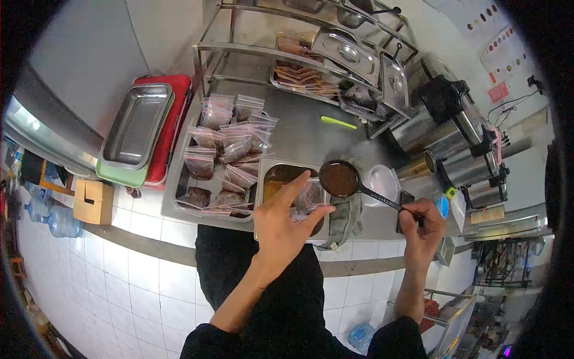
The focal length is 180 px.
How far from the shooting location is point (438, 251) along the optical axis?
1.30 metres

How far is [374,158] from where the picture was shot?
1.881 ft

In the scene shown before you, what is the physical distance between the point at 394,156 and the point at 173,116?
72.3 centimetres

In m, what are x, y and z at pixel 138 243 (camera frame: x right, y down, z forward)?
(-1.042, 0.423, 0.999)

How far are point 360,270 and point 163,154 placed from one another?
5.373 ft

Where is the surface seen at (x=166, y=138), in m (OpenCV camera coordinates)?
(-0.306, -0.126, 0.414)

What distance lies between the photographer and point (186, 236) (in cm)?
112.8

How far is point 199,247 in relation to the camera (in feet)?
1.62

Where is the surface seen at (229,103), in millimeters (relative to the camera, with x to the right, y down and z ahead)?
(-134, -216, 436)

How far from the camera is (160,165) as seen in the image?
412mm

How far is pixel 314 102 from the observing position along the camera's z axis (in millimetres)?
632

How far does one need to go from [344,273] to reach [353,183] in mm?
1443

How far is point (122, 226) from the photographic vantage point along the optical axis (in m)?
0.96

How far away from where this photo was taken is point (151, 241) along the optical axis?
40.65 inches

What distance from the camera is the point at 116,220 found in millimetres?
961
